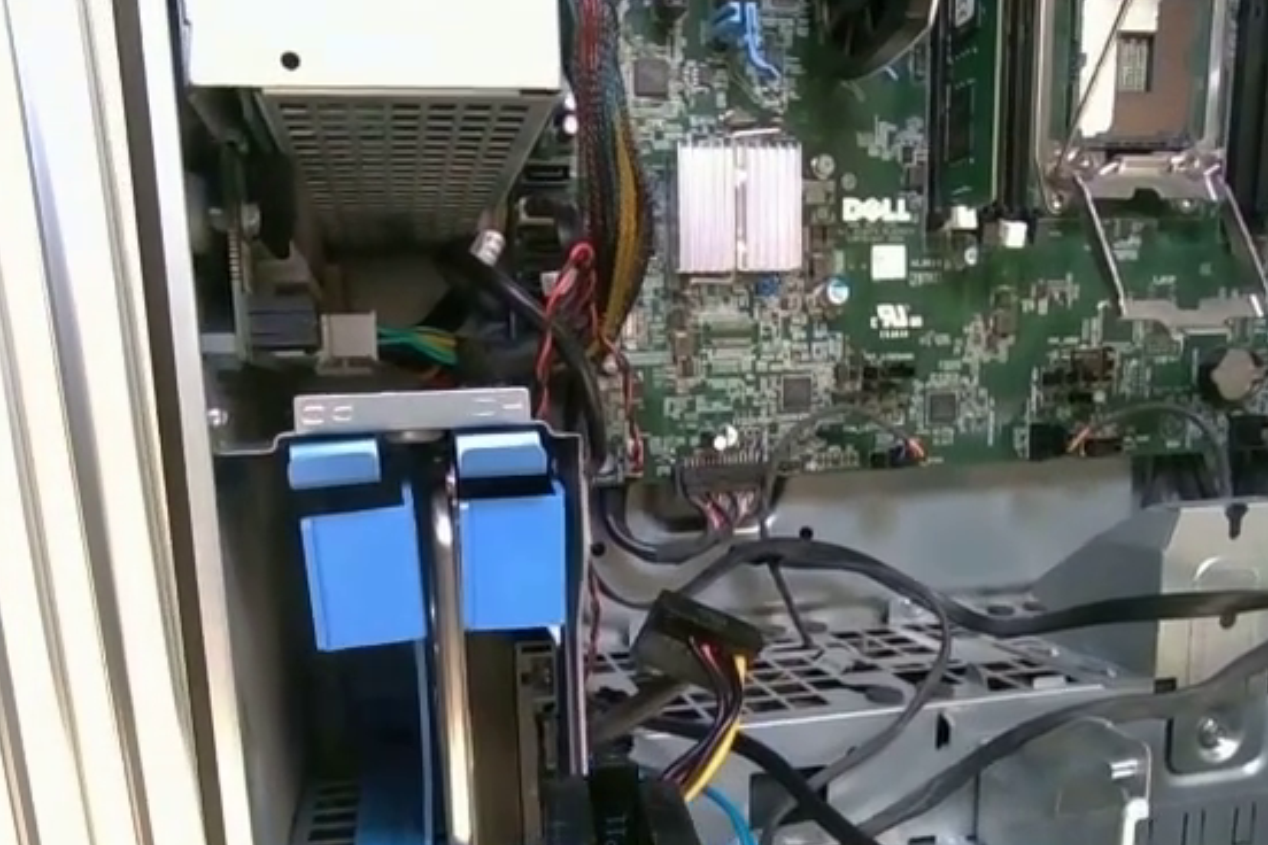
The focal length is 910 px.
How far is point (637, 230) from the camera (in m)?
0.246
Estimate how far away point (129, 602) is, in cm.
32.5
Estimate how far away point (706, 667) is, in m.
0.187
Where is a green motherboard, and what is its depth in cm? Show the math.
Position in the image: (984, 336)
Opposite edges: (948, 42), (948, 462)
Apparent size = 462 - 42 = 420 px
Actual size ≈ 14.7 cm
Distance from the camera = focal length * actual size / apparent size = 910 * 14.7 / 420 = 31.9 cm
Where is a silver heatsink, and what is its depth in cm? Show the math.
Position in the image: (738, 189)
Opposite edges: (739, 143), (739, 272)
Apparent size = 272 - 143 = 129 px
Actual size ≈ 4.2 cm
Distance from the camera = focal length * actual size / apparent size = 910 * 4.2 / 129 = 29.6 cm
